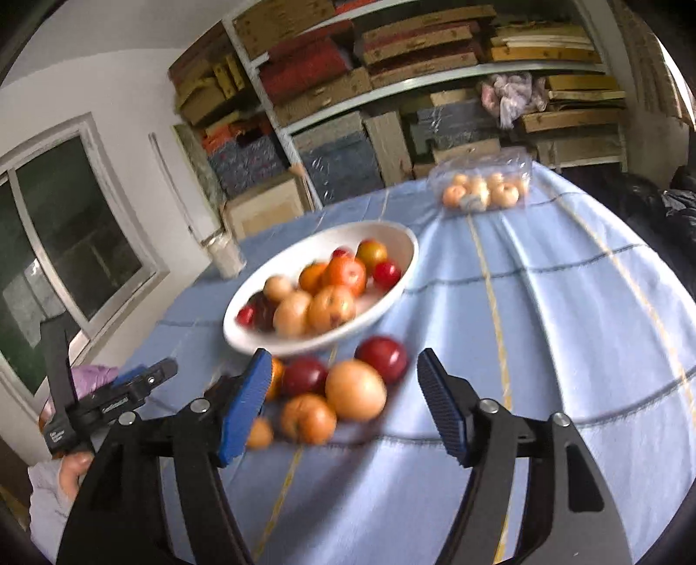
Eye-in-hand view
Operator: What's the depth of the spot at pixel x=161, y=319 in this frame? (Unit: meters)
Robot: Estimated at 0.507 m.
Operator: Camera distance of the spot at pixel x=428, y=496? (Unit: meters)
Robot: About 0.116 m.
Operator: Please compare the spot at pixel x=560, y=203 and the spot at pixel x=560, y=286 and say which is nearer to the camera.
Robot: The nearer one is the spot at pixel x=560, y=286.
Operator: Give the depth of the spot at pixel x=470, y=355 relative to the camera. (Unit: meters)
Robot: Looks like 0.188 m.
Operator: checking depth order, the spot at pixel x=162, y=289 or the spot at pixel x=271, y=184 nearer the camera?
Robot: Looks like the spot at pixel x=162, y=289.
